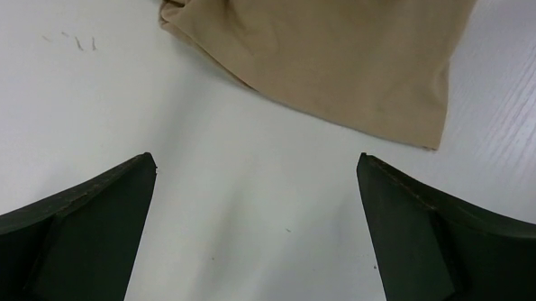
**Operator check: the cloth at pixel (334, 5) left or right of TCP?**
Right

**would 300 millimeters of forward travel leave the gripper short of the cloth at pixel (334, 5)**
No

